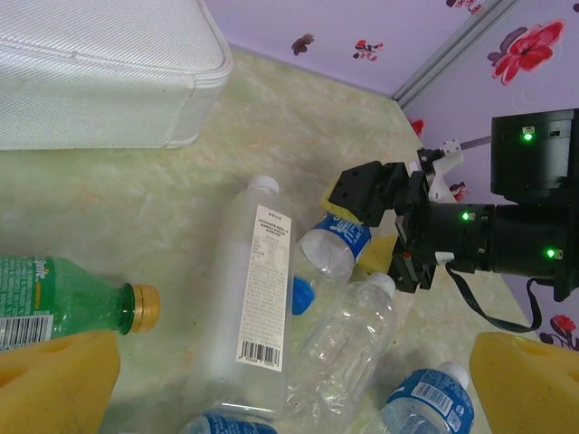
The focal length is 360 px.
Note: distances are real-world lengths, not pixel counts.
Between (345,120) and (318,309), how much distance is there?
34.6cm

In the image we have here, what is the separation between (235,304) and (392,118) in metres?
0.57

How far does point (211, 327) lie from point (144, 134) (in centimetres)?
18.0

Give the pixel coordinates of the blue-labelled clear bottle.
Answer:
(333, 251)

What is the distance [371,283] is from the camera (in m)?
0.34

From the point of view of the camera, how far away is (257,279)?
0.25 metres

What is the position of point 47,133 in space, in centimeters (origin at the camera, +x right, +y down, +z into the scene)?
(-17.8, -6.1, 25.8)

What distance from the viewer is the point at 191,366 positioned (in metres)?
0.25

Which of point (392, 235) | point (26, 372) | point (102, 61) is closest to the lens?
point (26, 372)

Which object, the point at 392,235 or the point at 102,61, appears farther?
the point at 392,235

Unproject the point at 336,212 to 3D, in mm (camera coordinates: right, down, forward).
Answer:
(44, -4, 328)

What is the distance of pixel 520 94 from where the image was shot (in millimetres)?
634

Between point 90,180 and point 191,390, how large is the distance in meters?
0.18

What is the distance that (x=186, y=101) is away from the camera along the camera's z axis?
11.63 inches

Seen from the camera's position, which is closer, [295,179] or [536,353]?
[536,353]

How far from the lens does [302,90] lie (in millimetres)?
551

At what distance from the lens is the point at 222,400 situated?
0.20 m

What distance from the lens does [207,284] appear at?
0.963 feet
